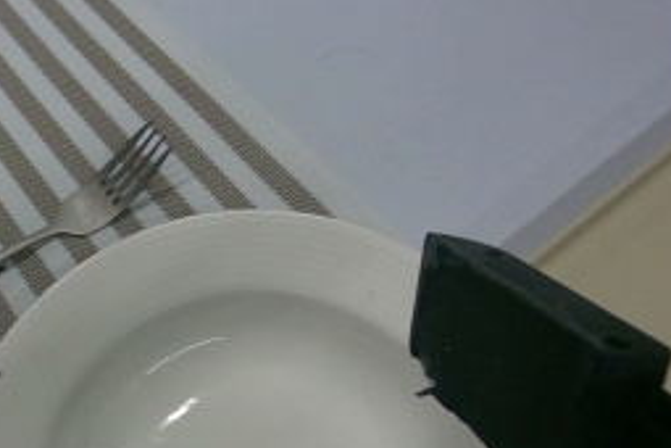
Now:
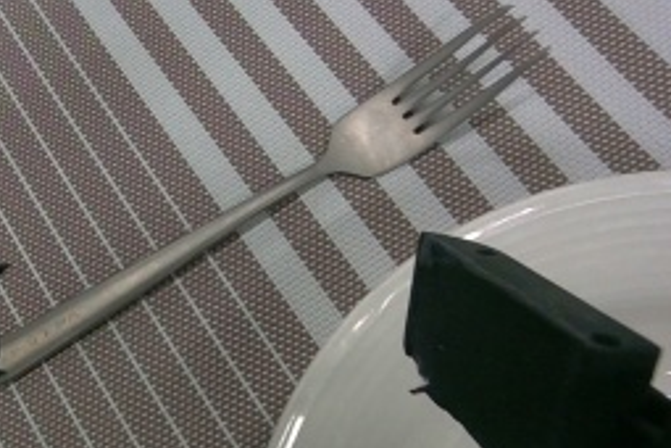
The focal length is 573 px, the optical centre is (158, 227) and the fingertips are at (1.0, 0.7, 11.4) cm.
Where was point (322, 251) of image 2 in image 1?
[49, 288]
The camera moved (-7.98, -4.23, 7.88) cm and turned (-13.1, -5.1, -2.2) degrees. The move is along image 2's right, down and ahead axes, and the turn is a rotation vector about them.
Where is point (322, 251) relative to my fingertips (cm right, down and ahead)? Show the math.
Same point in image 1: (49, 288)
Lens distortion: small
Without the rotation = (49, 288) rotated by (13.1, 5.1, 2.2) degrees = (101, 153)
Parallax in x = 101 − 322 = -221 px
Pixels from centre = 101 − 158 = -57 px
Depth = (focal length × move right − pixels from centre × move ahead) ÷ parallax = (573 × (-7.98) − (-57) × 7.88) ÷ (-221) = (-4572.54 − (-449.16)) ÷ (-221) = -4123.38 ÷ (-221) = 18.7 cm
Right of the camera = (x − centre x) × depth ÷ focal length = (322 − 158) × 18.7 ÷ 573 = 5.4 cm
Down from the camera = (y − centre y) × depth ÷ focal length = (251 − 227) × 18.7 ÷ 573 = 0.8 cm
From the fingertips = (right, down, depth) − fingertips = (5.4, 0.8, 18.7) − (1.0, 0.7, 11.4) = (4.4, 0.1, 7.3) cm
Between the fingers? no
